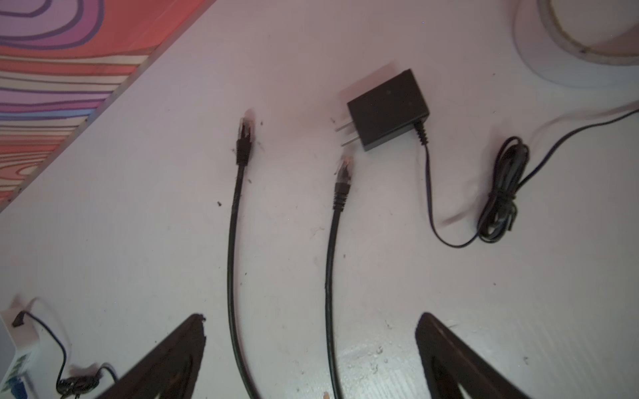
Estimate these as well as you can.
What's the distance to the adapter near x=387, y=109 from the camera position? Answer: Approx. 16.2 cm.
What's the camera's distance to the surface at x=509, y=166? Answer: Approx. 14.8 cm.
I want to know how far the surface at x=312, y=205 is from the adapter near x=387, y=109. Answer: Approx. 9.4 cm.
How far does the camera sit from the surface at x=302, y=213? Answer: Approx. 20.5 cm.
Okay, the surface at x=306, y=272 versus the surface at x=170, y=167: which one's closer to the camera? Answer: The surface at x=306, y=272.
